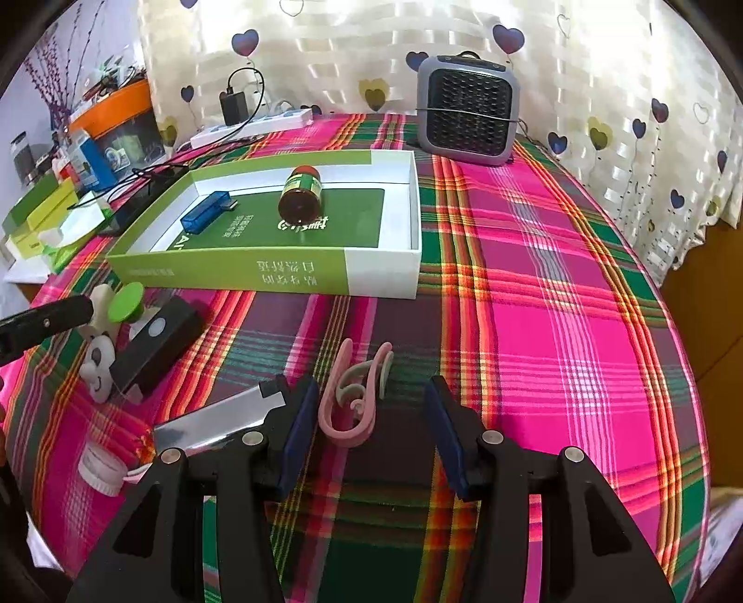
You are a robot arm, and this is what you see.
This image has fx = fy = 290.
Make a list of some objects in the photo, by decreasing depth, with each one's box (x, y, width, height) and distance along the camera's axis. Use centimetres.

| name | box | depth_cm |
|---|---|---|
| white power strip | [190, 109, 123, 40] | 40.6 |
| black power adapter | [220, 86, 29, 40] | 40.4 |
| gray portable heater | [417, 56, 103, 110] | 23.9 |
| blue plastic case | [181, 191, 53, 44] | 20.8 |
| green and white box | [107, 150, 314, 149] | 19.3 |
| brown glass bottle | [278, 165, 44, 61] | 19.2 |
| green round cap | [108, 282, 36, 41] | 12.9 |
| silver metal blade | [153, 385, 132, 70] | 10.6 |
| pink clip | [318, 339, 74, 109] | 10.5 |

